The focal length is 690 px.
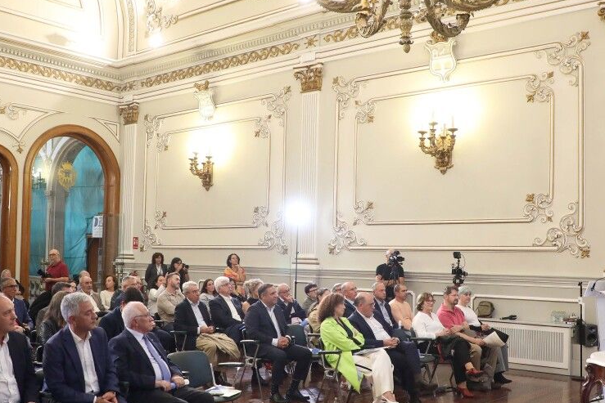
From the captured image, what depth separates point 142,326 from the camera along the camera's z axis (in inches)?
168

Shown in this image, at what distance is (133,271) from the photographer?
39.2 feet

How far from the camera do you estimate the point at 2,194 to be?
37.1ft

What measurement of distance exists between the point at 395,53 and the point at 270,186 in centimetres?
273

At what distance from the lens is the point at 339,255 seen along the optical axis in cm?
947

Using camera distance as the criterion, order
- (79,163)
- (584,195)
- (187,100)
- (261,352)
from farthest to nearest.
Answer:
(79,163) → (187,100) → (584,195) → (261,352)

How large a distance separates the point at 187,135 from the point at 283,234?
2.76m

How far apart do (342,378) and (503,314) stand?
221 cm

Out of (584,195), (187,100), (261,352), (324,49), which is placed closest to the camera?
(261,352)

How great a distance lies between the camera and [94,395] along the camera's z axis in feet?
12.4

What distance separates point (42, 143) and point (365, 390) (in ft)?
24.7

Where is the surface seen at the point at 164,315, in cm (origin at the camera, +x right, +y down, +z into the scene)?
(-150, 125, 751)

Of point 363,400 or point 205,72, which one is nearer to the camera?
point 363,400

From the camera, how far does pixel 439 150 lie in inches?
334

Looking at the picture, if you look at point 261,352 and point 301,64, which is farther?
point 301,64

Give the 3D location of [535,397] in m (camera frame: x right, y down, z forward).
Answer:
(2.16, 1.82, 6.33)

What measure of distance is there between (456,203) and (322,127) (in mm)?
2344

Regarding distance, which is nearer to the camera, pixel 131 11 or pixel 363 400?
pixel 363 400

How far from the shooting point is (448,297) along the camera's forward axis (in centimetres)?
685

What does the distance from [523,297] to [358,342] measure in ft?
9.28

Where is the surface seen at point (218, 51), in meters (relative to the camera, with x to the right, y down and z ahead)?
(-1.35, -2.40, 11.22)

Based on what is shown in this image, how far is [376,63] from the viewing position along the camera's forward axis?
30.6 ft

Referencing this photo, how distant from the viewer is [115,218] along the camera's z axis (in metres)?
12.5
